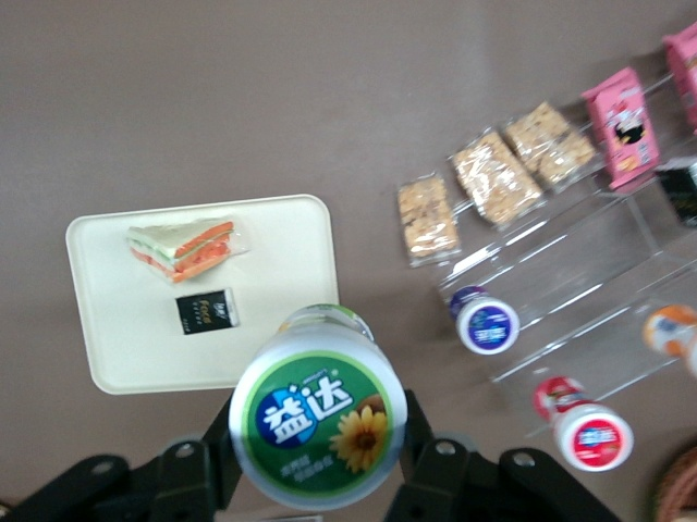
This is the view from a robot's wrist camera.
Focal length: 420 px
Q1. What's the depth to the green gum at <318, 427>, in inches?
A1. About 4.9 inches.

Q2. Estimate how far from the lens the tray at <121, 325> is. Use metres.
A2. Roughly 0.613 metres.

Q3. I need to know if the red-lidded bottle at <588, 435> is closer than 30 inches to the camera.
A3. Yes.

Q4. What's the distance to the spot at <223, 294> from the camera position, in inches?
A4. I'd say 22.5 inches.

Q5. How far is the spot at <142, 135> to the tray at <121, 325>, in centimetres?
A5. It comes to 27.6 centimetres.

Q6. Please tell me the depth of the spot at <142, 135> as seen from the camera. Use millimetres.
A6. The spot at <142, 135> sits about 573 millimetres away.

